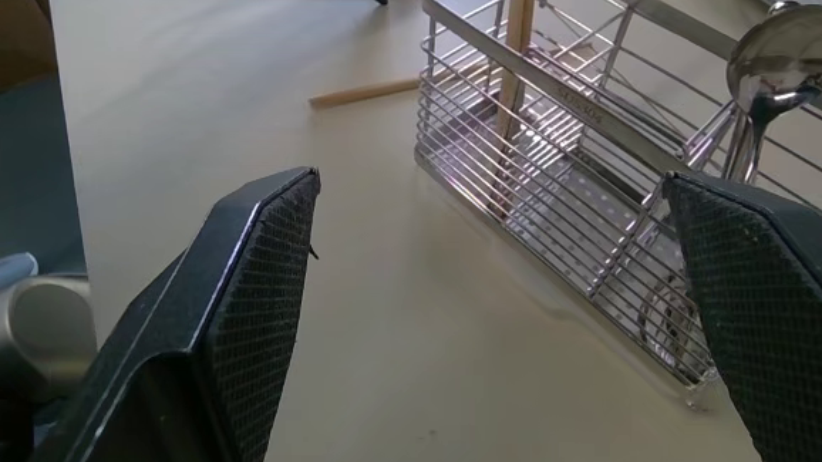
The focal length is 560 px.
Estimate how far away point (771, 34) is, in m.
0.222
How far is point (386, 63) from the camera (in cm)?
44.0
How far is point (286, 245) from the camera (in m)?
0.083
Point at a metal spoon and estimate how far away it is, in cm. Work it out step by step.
Position in the image: (795, 54)
Opposite edges: (732, 52), (799, 107)
Span in pixels = sqrt((799 - 732)**2 + (107 - 52)**2) = 87 px
Real span ~ 3.4 cm
Depth = focal length * real span / span in pixels = 560 * 3.4 / 87 = 21.9 cm
